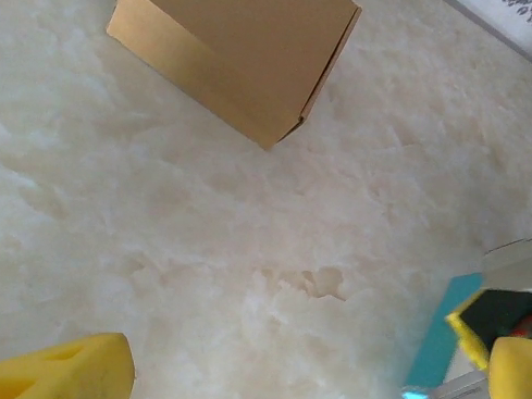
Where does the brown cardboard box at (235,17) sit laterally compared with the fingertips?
5.5 centimeters to the left
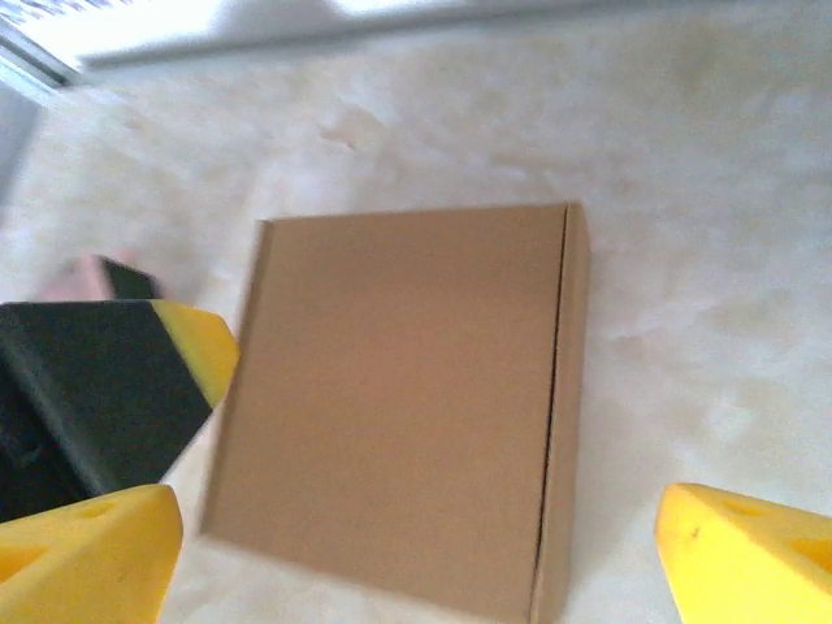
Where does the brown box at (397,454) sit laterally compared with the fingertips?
0.8 centimeters to the left
